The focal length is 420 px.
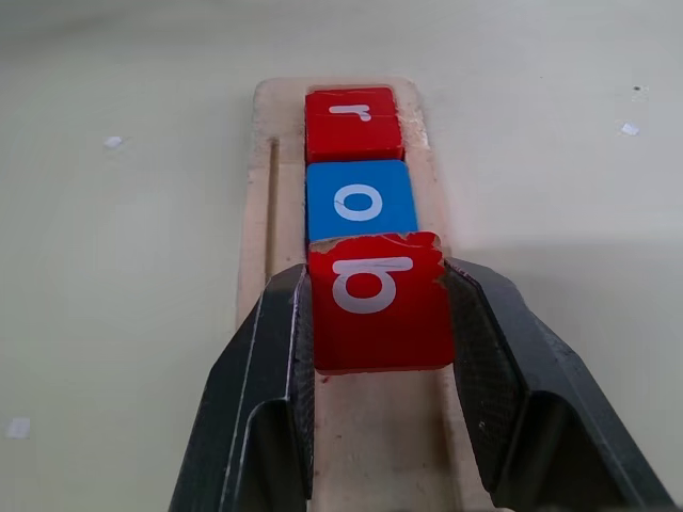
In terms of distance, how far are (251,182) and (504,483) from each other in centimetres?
10.7

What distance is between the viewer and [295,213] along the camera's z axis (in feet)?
0.423

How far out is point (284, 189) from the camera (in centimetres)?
13.4

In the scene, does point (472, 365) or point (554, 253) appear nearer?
point (472, 365)

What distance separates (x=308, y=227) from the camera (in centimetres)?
12.1

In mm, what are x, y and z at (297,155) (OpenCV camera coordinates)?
(-13, -33, 141)

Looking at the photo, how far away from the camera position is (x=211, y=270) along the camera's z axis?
12.3 cm

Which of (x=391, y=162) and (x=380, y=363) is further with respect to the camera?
(x=391, y=162)

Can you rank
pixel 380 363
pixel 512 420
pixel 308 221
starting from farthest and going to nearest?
pixel 308 221, pixel 380 363, pixel 512 420

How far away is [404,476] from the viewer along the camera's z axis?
0.305 feet

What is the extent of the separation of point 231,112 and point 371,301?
0.335 ft

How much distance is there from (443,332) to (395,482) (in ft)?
0.115

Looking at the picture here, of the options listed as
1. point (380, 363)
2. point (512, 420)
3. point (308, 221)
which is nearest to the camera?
point (512, 420)

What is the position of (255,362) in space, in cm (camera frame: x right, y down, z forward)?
(-1.2, 1.6, 6.4)

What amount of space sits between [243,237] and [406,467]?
0.076 m

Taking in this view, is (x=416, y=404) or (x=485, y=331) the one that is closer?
(x=485, y=331)

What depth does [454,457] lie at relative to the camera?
9.5cm

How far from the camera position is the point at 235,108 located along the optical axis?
159 millimetres

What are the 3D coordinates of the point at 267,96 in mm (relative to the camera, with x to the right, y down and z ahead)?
(-26, -60, 158)

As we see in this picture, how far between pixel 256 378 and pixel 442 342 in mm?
45

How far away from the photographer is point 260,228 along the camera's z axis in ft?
0.419

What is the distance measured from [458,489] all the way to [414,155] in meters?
0.098

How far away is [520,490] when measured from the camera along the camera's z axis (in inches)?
2.54
